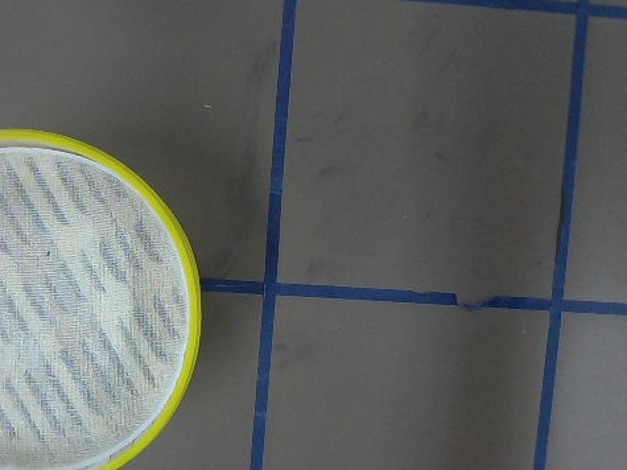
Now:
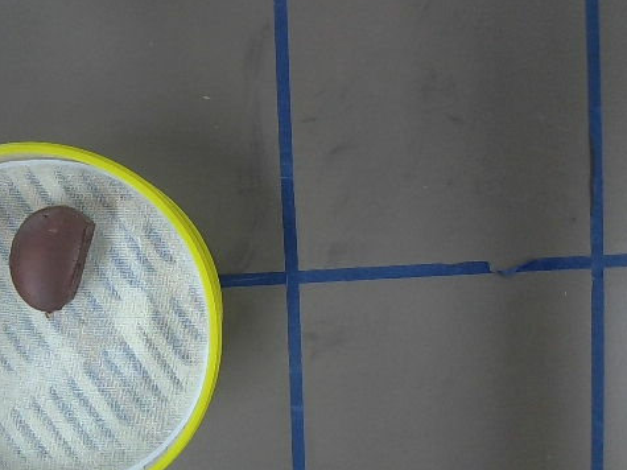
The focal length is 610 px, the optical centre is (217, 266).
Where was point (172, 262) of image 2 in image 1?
[158, 261]
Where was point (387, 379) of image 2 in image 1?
[349, 396]
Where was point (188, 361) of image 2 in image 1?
[163, 358]
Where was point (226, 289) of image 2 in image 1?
[205, 293]
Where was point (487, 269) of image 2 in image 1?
[454, 302]
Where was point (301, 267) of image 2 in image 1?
[279, 279]
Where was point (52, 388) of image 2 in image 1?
[27, 372]
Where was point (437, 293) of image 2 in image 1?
[405, 319]
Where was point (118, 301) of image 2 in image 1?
[102, 294]
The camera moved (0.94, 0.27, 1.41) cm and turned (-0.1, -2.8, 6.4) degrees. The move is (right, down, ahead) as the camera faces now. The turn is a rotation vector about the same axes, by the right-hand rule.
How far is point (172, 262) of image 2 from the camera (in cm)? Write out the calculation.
In image 1: (158, 261)
Lens distortion: small
With the camera's turn undone = (158, 261) rotated by (0.1, 2.8, -6.4) degrees = (188, 265)
Parallax in x = 188 - 172 = 16 px
Pixels from centre = 188 - 217 = -29 px
Depth = (focal length * move right - pixels from centre * move ahead) / parallax = (610 * 0.94 - (-29) * 1.41) / 16 = (573.4 - (-40.89)) / 16 = 614.29 / 16 = 38.4 cm
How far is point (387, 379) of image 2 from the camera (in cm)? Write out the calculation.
In image 1: (349, 396)
Lens distortion: small
With the camera's turn undone = (349, 396) rotated by (0.1, 2.8, -6.4) degrees = (394, 379)
Parallax in x = 394 - 387 = 7 px, too small to triangulate
Estimated depth: about 47.7 cm
